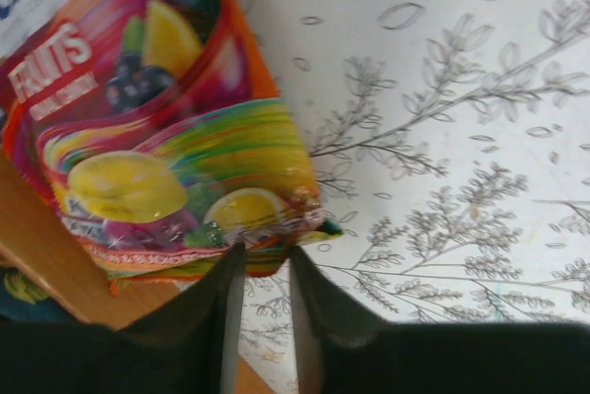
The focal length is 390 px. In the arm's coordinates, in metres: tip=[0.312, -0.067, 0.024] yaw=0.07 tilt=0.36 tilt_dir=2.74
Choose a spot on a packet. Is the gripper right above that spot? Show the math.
Packet: pixel (115, 74)
Spot straight below the gripper: (265, 252)
Offset right in the image ≈ -0.041 m
Offset up in the image ≈ 0.068 m
Image right, in the arm's axes = (cos(yaw), sin(yaw)) = (cos(0.07), sin(0.07)) = (0.998, 0.070)
Image up, in the arm's axes = (-sin(yaw), cos(yaw)) = (-0.070, 0.998)
Move = offset right × image right + offset up × image up = -0.041 × (0.998, 0.070) + 0.068 × (-0.070, 0.998) = (-0.046, 0.065) m
Target = tip + move = (0.312, -0.067) + (-0.046, 0.065) = (0.266, -0.002) m
Length of the move = √((-0.046)² + 0.065²) = 0.080 m
Lined up (within 0.02 m)? 0.080 ≥ 0.02, so no
